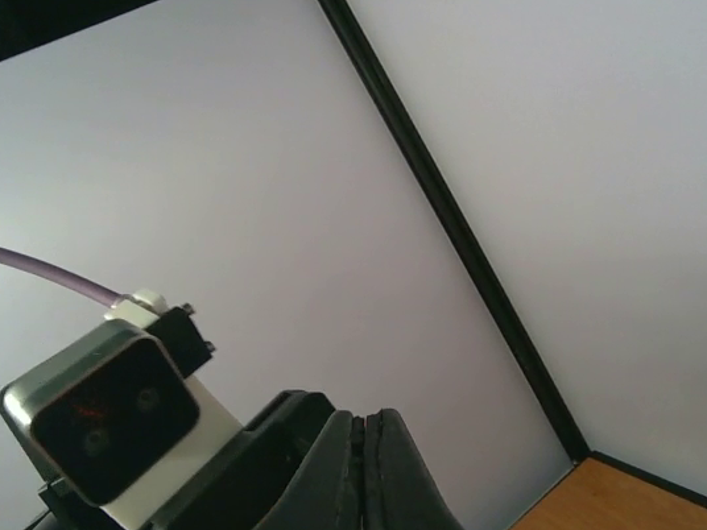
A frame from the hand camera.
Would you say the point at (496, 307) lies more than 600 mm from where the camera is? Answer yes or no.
Yes
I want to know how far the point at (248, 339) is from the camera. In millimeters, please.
728
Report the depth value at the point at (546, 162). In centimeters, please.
59.1
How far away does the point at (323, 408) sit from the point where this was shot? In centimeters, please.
19.1
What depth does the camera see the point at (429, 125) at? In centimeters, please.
76.0
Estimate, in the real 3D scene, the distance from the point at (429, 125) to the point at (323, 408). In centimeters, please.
63.8
